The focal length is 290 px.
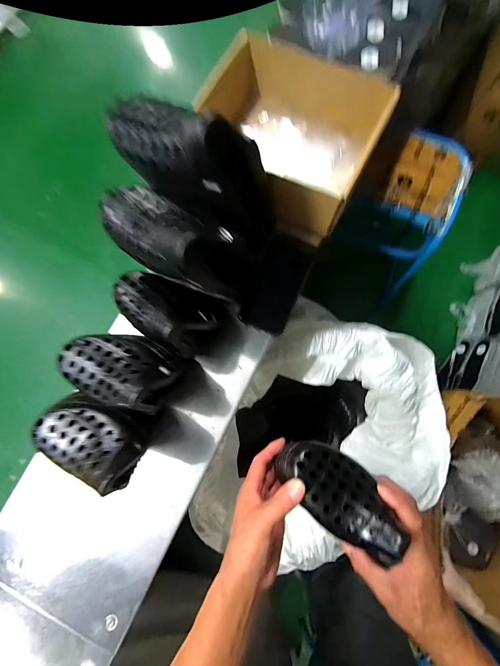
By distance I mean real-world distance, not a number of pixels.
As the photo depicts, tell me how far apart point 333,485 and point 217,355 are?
0.236 m

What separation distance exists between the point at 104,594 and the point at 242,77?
2.630 feet

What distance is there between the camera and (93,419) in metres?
0.324

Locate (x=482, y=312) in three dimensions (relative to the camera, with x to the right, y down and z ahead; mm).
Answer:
(863, -76, 1078)

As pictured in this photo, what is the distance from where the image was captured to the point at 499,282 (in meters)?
1.061

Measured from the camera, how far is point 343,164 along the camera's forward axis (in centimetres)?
50.7

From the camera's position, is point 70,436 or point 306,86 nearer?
point 70,436

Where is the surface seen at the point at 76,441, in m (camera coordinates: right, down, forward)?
(-0.185, 0.116, 0.310)

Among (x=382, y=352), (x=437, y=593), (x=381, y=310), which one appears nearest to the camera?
(x=437, y=593)

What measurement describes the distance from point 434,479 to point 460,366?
55.6 centimetres

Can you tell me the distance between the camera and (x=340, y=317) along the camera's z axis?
1227 millimetres

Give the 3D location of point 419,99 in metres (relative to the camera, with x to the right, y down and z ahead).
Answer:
(0.705, -0.973, 1.210)

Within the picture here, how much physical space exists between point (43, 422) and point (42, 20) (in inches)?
33.12

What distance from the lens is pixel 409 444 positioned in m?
0.705

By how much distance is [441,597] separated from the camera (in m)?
0.299

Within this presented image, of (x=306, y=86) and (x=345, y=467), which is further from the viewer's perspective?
(x=306, y=86)

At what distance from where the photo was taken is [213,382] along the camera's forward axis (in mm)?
445

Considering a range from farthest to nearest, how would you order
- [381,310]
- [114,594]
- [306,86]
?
[381,310]
[306,86]
[114,594]

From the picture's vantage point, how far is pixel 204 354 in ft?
1.470

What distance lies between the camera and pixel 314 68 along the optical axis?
0.478 metres

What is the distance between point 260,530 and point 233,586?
0.060m

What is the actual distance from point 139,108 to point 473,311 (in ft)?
4.235

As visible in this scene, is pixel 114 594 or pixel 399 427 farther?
pixel 399 427
